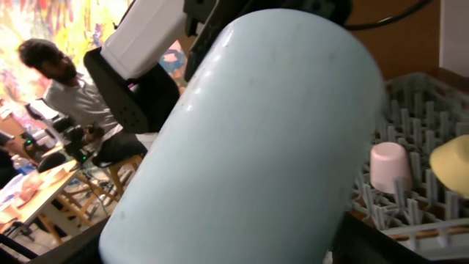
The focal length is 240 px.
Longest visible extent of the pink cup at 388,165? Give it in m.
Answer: Approximately 0.103 meters.
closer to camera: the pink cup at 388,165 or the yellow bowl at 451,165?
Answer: The yellow bowl.
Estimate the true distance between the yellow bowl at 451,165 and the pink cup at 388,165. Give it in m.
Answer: Approximately 0.092 meters.
